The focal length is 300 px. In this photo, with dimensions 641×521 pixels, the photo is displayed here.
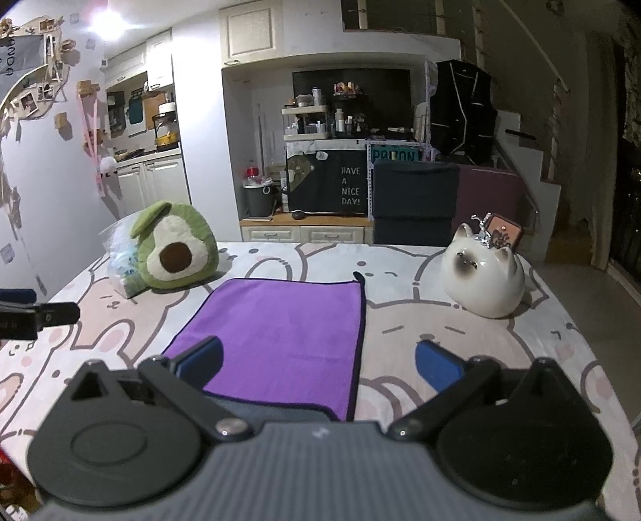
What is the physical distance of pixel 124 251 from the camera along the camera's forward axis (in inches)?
21.21

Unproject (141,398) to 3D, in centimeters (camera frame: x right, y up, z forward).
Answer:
(-5.7, -4.1, 7.7)

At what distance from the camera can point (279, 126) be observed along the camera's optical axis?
2.28 meters

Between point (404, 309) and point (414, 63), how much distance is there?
207.1 centimetres

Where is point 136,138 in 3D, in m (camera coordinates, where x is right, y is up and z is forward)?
(-1.927, 1.398, 2.462)

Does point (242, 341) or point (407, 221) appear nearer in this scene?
point (242, 341)

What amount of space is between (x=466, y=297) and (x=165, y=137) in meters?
2.49

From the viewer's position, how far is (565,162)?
1656 mm

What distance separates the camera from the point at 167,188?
2.24 meters

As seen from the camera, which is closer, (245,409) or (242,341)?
(245,409)

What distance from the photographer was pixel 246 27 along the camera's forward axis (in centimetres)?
148.2

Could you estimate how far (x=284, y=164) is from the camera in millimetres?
2424

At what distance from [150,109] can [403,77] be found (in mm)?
2361

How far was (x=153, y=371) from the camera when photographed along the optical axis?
7.7 cm

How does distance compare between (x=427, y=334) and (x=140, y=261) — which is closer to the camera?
(x=427, y=334)

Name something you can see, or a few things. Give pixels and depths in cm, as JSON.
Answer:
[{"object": "bunny-print sheet", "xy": [440, 332], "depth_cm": 42.3}]

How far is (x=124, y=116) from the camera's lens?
2.37 m

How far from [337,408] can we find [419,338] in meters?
0.17
